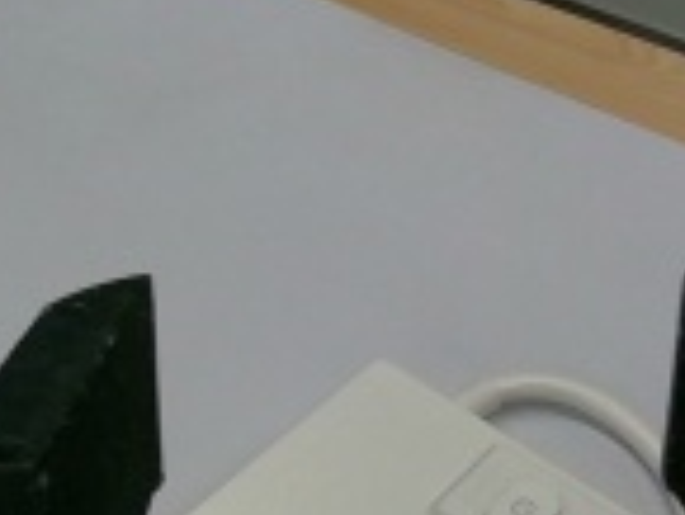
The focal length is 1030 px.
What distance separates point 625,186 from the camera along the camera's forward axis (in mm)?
375

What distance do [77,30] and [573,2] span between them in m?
1.222

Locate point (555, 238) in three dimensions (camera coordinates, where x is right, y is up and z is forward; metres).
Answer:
(0.073, 0.006, 0.354)

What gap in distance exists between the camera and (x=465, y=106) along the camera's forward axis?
1.369 feet

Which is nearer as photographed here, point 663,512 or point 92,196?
point 663,512

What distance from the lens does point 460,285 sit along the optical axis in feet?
1.107

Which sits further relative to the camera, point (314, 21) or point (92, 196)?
point (314, 21)

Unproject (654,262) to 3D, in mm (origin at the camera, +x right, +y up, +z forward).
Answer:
(104, -2, 344)

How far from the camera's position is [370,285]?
33.8 centimetres

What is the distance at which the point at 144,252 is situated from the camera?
35.3 centimetres

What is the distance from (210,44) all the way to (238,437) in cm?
22.7

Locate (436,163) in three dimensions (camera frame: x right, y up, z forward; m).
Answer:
(0.035, 0.035, 0.389)

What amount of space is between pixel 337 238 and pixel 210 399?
3.25 inches

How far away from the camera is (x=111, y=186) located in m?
0.382

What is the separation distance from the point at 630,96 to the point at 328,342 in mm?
213

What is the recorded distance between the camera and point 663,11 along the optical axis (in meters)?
1.492

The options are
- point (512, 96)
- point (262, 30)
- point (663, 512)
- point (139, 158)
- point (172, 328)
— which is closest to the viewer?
point (663, 512)

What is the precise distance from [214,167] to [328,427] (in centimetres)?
15.6

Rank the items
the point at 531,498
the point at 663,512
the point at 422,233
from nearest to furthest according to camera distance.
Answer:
the point at 531,498 → the point at 663,512 → the point at 422,233

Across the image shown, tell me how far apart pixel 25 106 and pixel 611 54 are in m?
0.266

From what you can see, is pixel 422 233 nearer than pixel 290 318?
No

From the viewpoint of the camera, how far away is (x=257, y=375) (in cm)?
30.8

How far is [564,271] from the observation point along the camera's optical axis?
0.340 meters
